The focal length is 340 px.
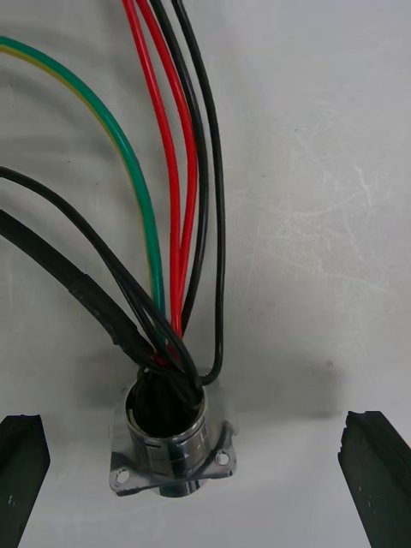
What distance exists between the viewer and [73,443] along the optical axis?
0.412 feet

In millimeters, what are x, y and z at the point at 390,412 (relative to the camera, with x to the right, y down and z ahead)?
(69, 51, 121)

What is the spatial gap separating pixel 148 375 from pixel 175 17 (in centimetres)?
9.6

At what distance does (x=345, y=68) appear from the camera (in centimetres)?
9.0

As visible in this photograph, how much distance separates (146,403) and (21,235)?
0.06 meters

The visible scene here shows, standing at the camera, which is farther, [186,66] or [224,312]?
[224,312]

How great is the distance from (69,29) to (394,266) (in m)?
0.12

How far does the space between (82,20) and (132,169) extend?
0.140ft

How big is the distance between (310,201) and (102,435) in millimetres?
110

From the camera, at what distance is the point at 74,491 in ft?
0.43

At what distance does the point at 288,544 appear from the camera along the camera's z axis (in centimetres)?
13.9

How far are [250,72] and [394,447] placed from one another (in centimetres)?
10.4

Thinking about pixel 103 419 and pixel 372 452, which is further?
pixel 103 419

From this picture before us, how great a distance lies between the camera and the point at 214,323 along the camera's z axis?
4.39 inches

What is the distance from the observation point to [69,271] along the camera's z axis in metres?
0.09

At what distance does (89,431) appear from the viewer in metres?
0.12

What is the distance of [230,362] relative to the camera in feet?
0.38

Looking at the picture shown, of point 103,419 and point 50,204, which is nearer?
point 50,204

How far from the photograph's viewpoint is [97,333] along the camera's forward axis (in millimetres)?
113

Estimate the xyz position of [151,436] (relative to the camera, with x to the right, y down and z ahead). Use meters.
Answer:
(-0.013, 0.043, 0.088)

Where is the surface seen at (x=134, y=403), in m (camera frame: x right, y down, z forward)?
(-0.019, 0.036, 0.092)
